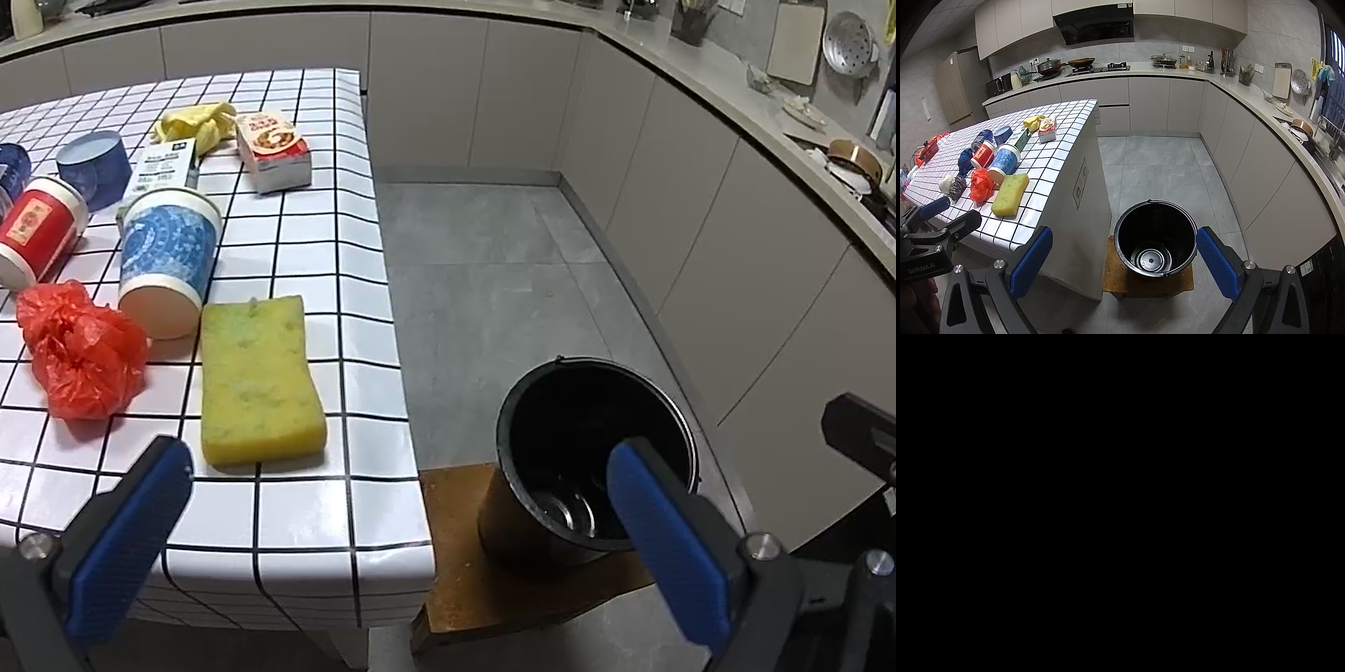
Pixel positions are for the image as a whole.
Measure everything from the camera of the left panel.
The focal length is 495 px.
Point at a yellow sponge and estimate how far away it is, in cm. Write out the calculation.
Pixel: (256, 379)
Opposite edges: (202, 388), (312, 375)
Apparent size = sqrt((312 - 202)**2 + (388 - 375)**2) = 111 px
Actual size ~ 5.7 cm
Depth = focal length * actual size / apparent size = 495 * 5.7 / 111 = 25.4 cm
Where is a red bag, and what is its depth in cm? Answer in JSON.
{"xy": [82, 351], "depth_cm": 21.9}
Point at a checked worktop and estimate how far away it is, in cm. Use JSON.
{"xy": [328, 138], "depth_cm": 49.7}
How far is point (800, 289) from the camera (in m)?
0.825
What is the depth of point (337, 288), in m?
0.329
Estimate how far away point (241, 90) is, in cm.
59.9
